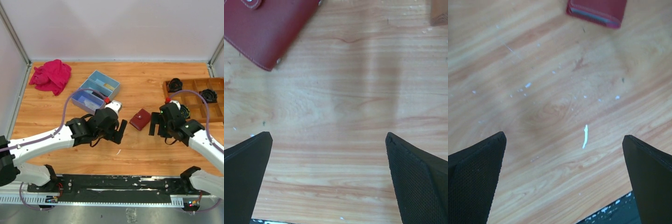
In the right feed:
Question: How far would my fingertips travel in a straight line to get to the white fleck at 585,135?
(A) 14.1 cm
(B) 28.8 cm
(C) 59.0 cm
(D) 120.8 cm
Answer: (A)

